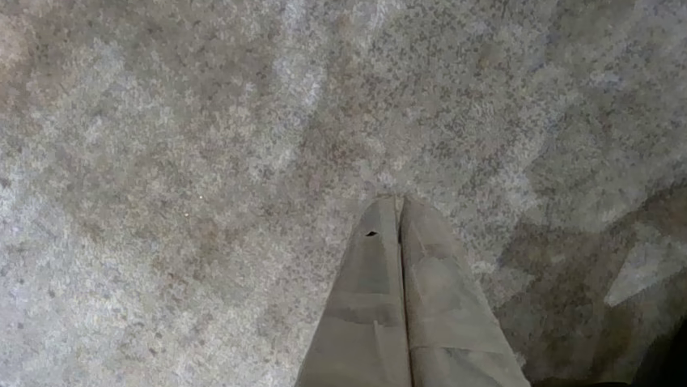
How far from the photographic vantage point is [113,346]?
0.512 meters

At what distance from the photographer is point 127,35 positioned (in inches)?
17.13

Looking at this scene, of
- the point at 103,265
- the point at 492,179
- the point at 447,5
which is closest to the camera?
the point at 447,5

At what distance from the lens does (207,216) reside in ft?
1.548

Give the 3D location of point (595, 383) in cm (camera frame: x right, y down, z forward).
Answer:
(25.0, 18.9, 49.9)

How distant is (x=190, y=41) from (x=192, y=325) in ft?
0.859

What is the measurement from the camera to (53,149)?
18.20 inches

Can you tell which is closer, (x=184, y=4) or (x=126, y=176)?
(x=184, y=4)

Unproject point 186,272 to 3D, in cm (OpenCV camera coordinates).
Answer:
(-14.8, 7.5, 48.7)

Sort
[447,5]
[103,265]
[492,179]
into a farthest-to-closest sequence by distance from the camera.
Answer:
[103,265], [492,179], [447,5]

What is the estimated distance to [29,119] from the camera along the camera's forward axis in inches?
17.99

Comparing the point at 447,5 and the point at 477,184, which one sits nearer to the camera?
the point at 447,5

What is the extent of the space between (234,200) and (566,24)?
12.16 inches

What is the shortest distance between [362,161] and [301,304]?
14.9 centimetres

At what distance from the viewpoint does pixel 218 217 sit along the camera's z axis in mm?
471

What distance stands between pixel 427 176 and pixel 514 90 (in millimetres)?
99

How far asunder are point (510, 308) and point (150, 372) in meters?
0.364

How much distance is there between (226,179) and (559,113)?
287mm

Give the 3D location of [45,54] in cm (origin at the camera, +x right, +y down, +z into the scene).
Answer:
(-24.7, -11.4, 44.3)

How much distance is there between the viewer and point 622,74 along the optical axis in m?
0.425

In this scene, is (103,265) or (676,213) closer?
(676,213)

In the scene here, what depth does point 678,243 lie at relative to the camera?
0.459m

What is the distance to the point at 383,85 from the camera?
1.431ft
